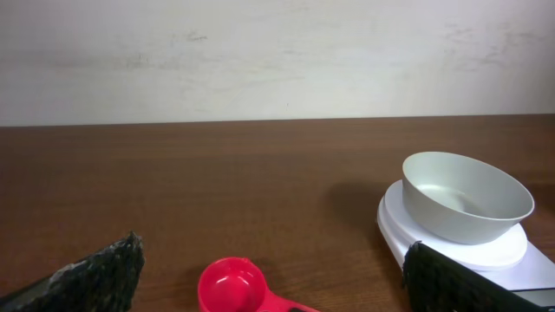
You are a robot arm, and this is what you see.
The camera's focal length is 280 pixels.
Q: In the left-right direction, how far is the scale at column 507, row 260 from the fingers, in centimeters?
A: Right: 22.4 centimetres
Q: to point at the red plastic scoop how must the gripper move in left right and up down
Report lengths in centimeters.
A: Left: 3.9 centimetres, down: 15.0 centimetres
Q: The scale: how far in front of the fingers, along the direction the hand points, in centimeters?
A: 12.9 centimetres
Q: find the forward offset of the red plastic scoop from the fingertips along the gripper's pointing direction
Report lengths in centimeters.
A: 10.5 centimetres
